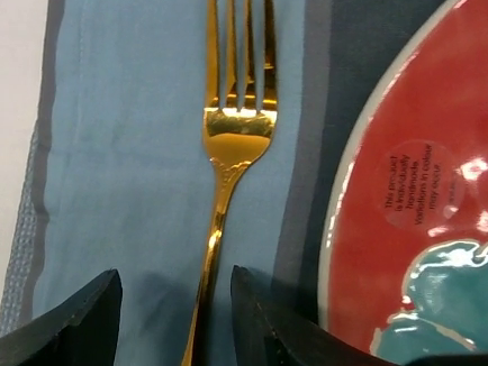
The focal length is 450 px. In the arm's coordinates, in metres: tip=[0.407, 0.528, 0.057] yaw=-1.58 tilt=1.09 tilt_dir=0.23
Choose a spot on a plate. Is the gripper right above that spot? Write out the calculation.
Plate: at (434, 263)
Spot straight below the gripper: (180, 279)
Error right in the image ≈ 0.077 m
Error up in the image ≈ 0.003 m
Image right, in the arm's axes = (cos(yaw), sin(yaw)) = (cos(-1.58), sin(-1.58)) = (-0.009, -1.000)
Image up, in the arm's axes = (-sin(yaw), cos(yaw)) = (1.000, -0.009)
Move = error right · image right + error up · image up = 0.077 · (-0.009, -1.000) + 0.003 · (1.000, -0.009) = (0.002, -0.077) m
Goal = tip + move = (0.407, 0.528) + (0.002, -0.077) = (0.409, 0.451) m
Length of the move = √(0.002² + (-0.077)²) = 0.077 m
Lined up (within 0.02 m)? 0.077 ≥ 0.02, so no
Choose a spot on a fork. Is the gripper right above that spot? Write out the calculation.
Fork: at (240, 126)
Spot straight below the gripper: (180, 279)
Error right in the image ≈ 0.025 m
Error up in the image ≈ 0.050 m
Image right, in the arm's axes = (cos(yaw), sin(yaw)) = (cos(-1.58), sin(-1.58)) = (-0.009, -1.000)
Image up, in the arm's axes = (-sin(yaw), cos(yaw)) = (1.000, -0.009)
Move = error right · image right + error up · image up = 0.025 · (-0.009, -1.000) + 0.050 · (1.000, -0.009) = (0.050, -0.025) m
Goal = tip + move = (0.407, 0.528) + (0.050, -0.025) = (0.457, 0.503) m
Length of the move = √(0.050² + (-0.025)²) = 0.056 m
Lined up (within 0.02 m)? 0.056 ≥ 0.02, so no
